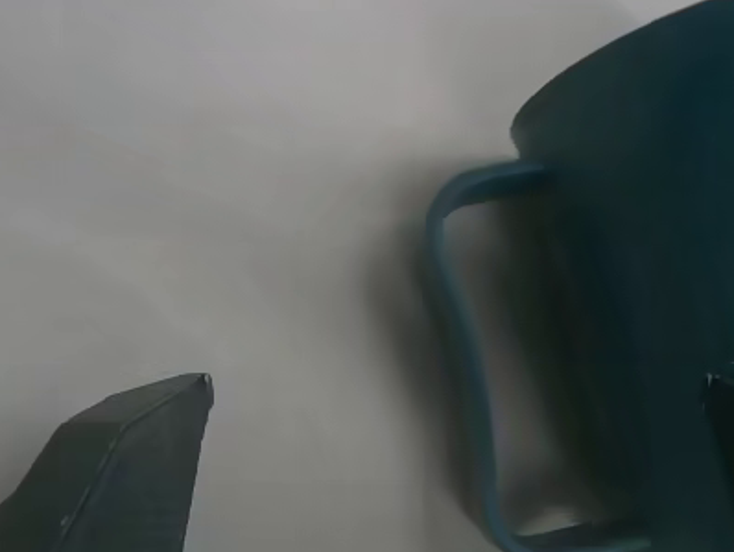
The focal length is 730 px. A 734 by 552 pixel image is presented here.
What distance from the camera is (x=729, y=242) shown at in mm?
111

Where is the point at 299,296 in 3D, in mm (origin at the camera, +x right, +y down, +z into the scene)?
(-12, 4, 133)

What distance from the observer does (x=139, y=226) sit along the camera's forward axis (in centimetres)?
12.6

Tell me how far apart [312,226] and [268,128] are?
0.066 feet

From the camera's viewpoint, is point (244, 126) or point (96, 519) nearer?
point (96, 519)

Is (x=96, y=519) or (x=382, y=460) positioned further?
(x=382, y=460)

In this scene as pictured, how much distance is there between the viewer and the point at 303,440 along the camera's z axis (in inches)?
4.95

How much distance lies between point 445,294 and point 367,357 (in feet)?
0.061

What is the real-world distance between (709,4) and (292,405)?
95 millimetres

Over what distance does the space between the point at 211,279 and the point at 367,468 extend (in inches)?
1.70

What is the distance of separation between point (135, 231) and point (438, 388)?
0.062 meters

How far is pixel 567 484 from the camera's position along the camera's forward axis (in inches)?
5.72

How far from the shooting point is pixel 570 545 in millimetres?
123

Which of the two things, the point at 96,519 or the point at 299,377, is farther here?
the point at 299,377

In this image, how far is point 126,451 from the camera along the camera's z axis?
7.2 cm

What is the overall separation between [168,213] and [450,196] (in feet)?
0.162

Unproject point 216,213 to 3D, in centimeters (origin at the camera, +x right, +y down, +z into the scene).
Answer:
(-2.6, -1.1, 13.2)

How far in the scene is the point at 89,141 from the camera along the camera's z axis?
126 mm

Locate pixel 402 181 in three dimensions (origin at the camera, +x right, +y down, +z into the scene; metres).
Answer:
(0.007, -0.019, 0.149)

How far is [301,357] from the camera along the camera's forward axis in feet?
0.427

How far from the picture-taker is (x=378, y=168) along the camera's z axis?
14.8cm
